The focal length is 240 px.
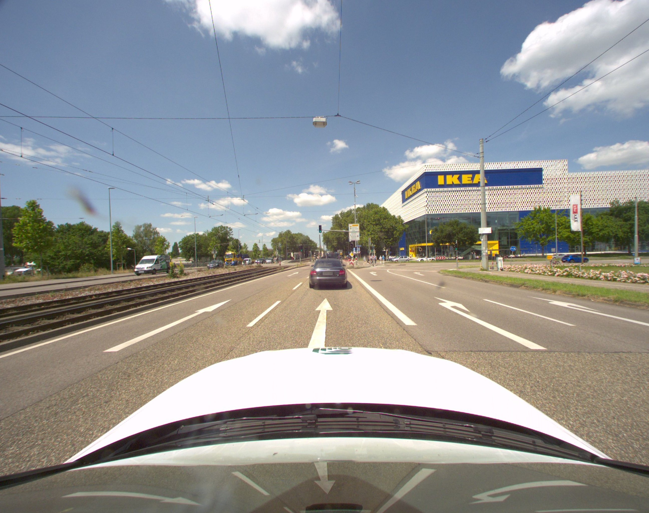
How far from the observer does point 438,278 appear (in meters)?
15.7

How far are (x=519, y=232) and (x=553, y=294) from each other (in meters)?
75.2

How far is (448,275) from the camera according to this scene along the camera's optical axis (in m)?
19.2

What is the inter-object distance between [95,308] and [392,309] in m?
10.3

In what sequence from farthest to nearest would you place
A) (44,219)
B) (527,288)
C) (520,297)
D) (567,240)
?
(567,240), (44,219), (527,288), (520,297)

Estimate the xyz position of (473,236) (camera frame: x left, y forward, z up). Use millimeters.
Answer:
(-38421, 64419, 4770)

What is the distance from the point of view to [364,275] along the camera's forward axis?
18.8 metres

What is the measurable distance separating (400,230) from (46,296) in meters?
73.5

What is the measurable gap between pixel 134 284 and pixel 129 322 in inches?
529

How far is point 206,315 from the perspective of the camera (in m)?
6.37

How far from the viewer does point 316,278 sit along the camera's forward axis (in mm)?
10831

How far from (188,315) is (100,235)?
271 ft

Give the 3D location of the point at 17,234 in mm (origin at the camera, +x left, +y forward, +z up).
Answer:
(31456, 24534, 2073)

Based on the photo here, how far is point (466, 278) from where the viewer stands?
52.0ft

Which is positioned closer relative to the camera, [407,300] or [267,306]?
[267,306]

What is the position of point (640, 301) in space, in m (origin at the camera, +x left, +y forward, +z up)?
(-8.90, 6.94, -1.30)

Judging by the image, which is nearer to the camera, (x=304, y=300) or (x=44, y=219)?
(x=304, y=300)

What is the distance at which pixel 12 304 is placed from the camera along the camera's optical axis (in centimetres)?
965

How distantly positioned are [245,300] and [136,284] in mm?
12608

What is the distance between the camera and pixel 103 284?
14625mm

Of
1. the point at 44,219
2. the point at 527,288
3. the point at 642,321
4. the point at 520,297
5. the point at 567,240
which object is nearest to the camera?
the point at 642,321

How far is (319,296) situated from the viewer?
922 centimetres

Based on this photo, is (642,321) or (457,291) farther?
(457,291)
